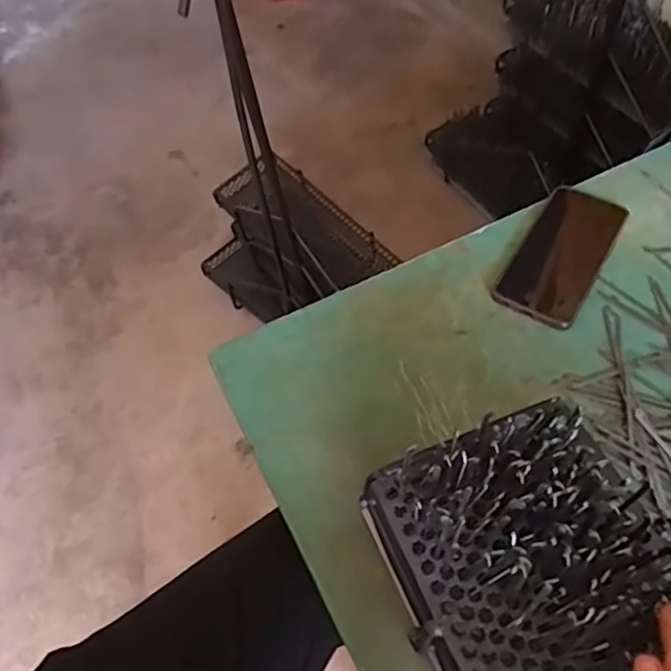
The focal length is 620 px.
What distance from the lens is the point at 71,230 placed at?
5.028 ft

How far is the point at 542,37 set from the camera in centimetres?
130.8

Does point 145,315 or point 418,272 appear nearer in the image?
point 418,272

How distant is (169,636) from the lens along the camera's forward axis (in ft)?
1.646

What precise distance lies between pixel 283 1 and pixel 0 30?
39.25 inches

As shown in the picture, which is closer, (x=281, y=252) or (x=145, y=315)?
(x=281, y=252)

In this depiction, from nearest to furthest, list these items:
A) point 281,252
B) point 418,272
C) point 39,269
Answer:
point 418,272, point 281,252, point 39,269

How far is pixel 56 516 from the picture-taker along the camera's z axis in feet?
3.657

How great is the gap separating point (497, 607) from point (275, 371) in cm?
26.5

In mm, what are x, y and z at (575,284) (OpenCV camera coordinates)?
(222, -47, 568)

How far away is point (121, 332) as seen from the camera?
1.327 m

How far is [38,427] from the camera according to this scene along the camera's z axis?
48.05 inches

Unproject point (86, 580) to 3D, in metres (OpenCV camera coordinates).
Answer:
(-0.422, 0.416, 1.044)

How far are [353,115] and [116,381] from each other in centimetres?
99.6

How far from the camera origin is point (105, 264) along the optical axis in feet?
4.860

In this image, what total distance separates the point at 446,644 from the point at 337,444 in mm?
188

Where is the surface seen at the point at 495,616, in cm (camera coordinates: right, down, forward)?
(8.9, 15.5, 34.1)

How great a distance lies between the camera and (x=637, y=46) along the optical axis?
1172 millimetres

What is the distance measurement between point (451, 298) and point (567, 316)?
104mm

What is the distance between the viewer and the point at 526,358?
533mm

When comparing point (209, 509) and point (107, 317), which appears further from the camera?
point (107, 317)

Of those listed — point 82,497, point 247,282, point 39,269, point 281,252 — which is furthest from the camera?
point 39,269

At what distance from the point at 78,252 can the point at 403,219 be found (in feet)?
2.634
